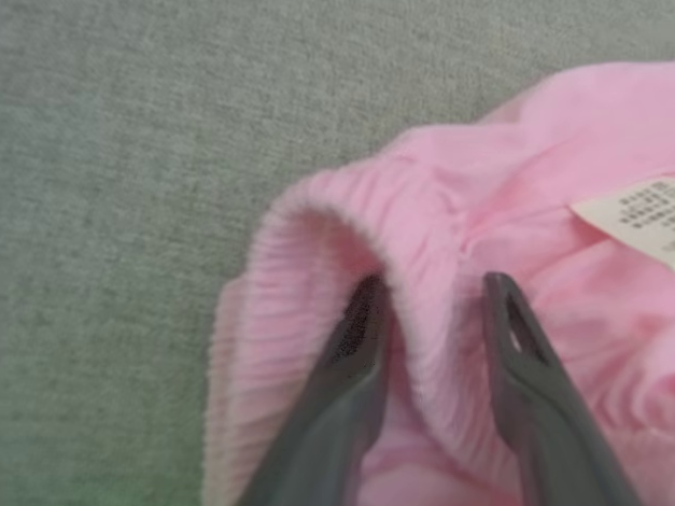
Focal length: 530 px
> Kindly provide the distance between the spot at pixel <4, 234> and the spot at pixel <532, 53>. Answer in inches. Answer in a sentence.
The real-world distance between the spot at pixel <4, 234> and the spot at pixel <532, 53> is approximately 5.2 inches.
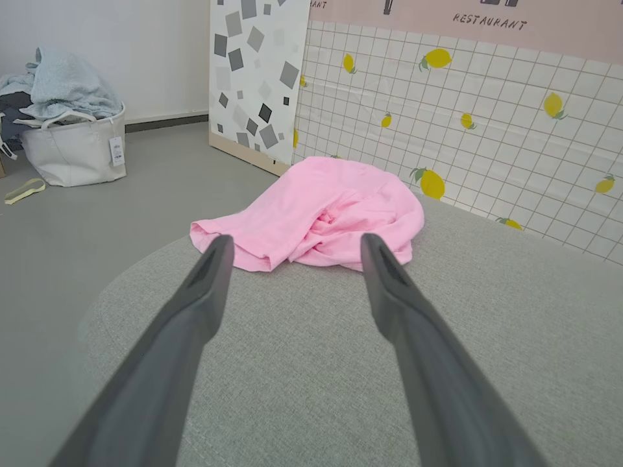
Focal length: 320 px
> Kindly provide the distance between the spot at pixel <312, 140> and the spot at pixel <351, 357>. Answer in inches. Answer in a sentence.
The real-world distance between the spot at pixel <312, 140> and the spot at pixel <351, 357> is approximately 43.1 inches.
